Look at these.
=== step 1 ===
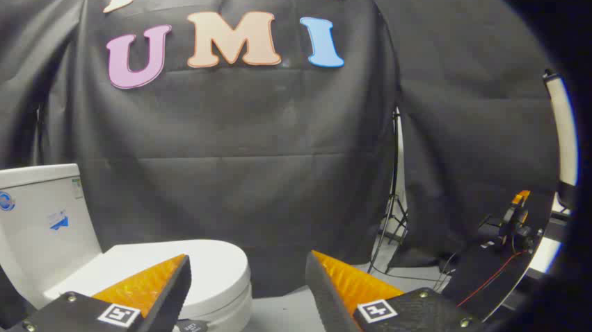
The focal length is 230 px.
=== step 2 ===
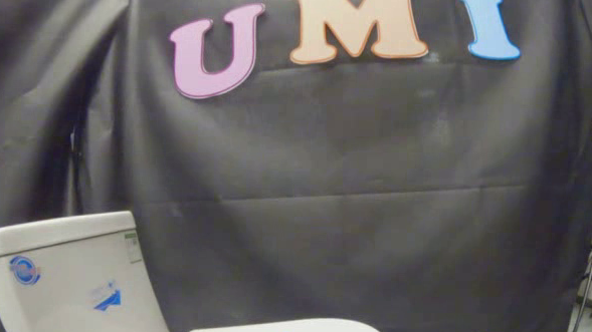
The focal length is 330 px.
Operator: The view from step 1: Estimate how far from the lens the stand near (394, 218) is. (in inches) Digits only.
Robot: 49.5
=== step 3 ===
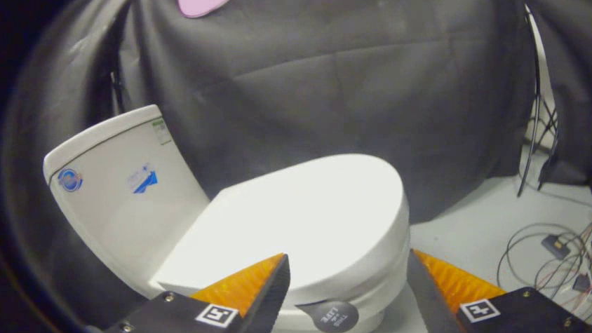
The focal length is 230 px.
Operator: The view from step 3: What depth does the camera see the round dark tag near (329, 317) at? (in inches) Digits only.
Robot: 6.2
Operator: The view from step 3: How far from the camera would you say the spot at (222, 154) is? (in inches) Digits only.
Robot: 33.7
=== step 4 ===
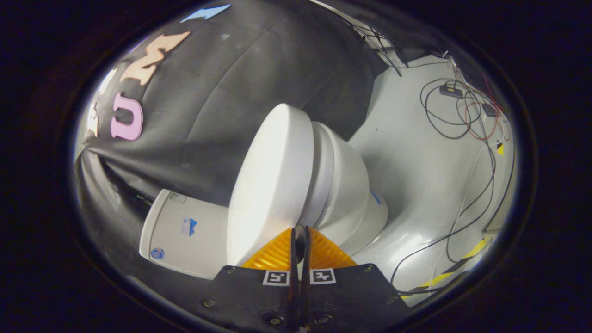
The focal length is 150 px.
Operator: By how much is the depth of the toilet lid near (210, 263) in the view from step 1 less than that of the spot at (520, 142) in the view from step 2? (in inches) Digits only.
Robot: 15.0
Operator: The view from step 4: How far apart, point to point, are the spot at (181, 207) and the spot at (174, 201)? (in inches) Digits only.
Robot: 1.9
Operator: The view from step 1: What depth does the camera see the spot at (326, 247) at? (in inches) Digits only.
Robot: 40.4
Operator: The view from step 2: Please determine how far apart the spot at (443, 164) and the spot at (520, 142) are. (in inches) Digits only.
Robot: 10.1
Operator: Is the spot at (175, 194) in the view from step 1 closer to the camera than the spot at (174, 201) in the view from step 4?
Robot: Nope
